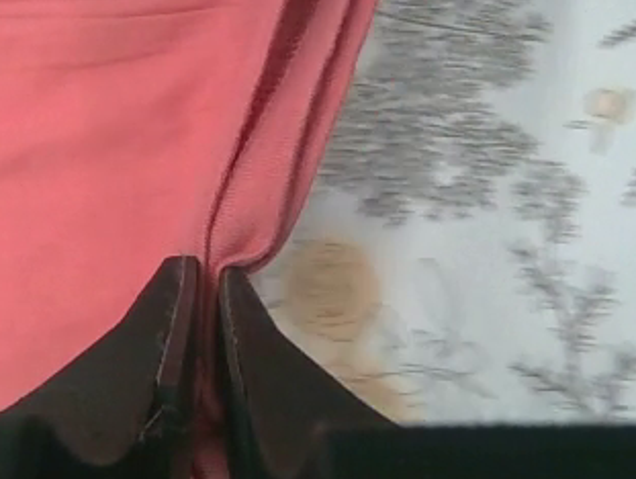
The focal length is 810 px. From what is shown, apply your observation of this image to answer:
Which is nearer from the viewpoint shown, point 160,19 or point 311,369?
point 311,369

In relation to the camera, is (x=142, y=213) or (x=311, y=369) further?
(x=142, y=213)

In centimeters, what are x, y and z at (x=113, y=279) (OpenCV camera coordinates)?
(-5.9, 1.2, 22.9)

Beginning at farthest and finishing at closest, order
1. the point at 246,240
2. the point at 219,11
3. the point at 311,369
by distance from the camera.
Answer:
the point at 219,11 > the point at 246,240 > the point at 311,369

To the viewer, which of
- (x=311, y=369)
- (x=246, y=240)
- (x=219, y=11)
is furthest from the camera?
(x=219, y=11)

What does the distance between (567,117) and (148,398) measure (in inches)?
6.81

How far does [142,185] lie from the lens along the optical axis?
22.7cm

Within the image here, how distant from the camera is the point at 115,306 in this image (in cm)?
22.9

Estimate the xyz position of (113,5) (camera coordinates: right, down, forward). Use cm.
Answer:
(-6.0, -6.8, 22.6)

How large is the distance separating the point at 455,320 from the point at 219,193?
101 millimetres

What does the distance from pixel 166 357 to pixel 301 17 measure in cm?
9.1

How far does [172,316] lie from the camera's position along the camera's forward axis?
111 millimetres

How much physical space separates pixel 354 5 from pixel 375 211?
0.250 ft

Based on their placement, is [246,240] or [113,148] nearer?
[246,240]

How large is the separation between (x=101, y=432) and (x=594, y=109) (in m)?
0.188

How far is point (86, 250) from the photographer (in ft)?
0.754

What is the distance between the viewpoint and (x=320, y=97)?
162 millimetres

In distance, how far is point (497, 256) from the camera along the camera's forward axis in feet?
0.749

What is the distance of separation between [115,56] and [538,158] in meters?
0.122

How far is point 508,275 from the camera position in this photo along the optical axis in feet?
0.748

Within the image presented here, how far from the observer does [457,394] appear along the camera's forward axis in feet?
0.752

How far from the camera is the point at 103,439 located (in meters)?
0.070

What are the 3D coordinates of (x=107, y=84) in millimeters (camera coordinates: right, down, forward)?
(-61, -45, 227)
